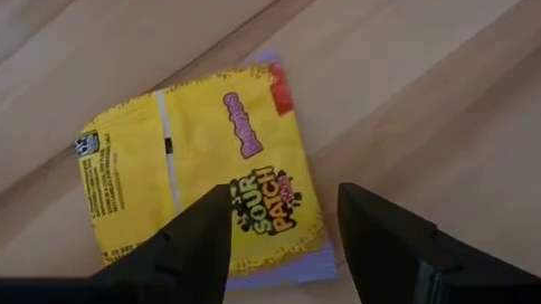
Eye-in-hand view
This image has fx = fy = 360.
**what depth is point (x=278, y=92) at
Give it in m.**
Roughly 0.128 metres from the viewpoint.

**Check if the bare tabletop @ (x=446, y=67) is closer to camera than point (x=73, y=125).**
yes

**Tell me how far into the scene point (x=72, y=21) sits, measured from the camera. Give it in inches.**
About 5.7 inches from the camera.

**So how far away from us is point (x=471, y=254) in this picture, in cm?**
I'd say 6.7 centimetres.

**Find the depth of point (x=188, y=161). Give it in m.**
About 0.126 metres from the camera.

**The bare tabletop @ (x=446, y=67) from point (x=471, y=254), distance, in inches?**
approx 3.0 inches

